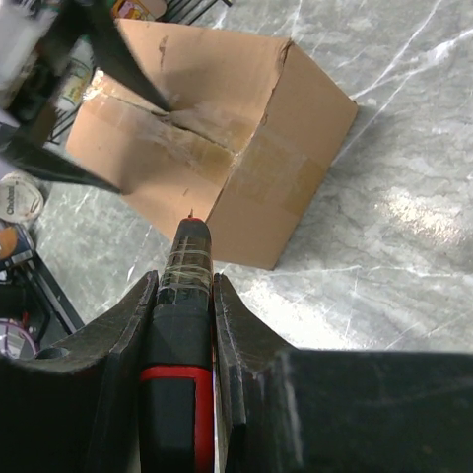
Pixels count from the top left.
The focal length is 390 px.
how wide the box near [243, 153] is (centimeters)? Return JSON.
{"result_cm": 15.9}
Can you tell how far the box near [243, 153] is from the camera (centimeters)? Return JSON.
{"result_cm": 26.5}
